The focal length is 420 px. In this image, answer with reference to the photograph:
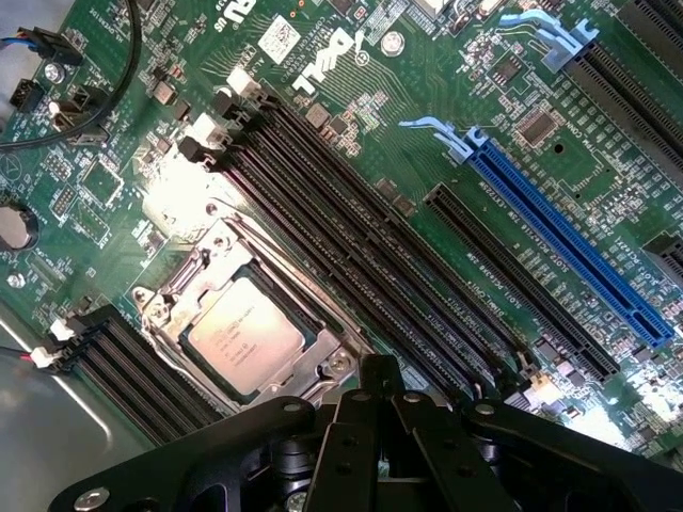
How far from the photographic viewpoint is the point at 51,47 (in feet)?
0.526

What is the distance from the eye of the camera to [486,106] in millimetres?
143

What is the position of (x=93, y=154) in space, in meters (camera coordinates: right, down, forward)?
(-0.108, -0.047, 0.181)

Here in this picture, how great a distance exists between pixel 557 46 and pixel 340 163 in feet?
0.252

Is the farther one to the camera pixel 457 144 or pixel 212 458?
pixel 457 144

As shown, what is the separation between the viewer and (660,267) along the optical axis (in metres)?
0.141

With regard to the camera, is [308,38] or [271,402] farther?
[308,38]

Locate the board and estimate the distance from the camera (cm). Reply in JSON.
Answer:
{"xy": [352, 64], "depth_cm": 15.0}

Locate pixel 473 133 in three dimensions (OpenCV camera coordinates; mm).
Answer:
(42, -40, 132)

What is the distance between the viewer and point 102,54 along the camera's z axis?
0.555 feet

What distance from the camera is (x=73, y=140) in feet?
0.553

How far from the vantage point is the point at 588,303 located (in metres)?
0.150

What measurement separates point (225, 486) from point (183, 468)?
12mm

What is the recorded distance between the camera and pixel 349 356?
0.558 feet

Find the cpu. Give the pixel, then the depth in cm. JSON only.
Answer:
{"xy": [253, 333], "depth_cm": 17.4}

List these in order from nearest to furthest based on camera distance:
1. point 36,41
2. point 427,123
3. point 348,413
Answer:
1. point 348,413
2. point 427,123
3. point 36,41

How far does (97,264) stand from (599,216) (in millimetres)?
209

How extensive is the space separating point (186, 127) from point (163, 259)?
0.190 feet

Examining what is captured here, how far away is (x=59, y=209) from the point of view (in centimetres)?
19.1
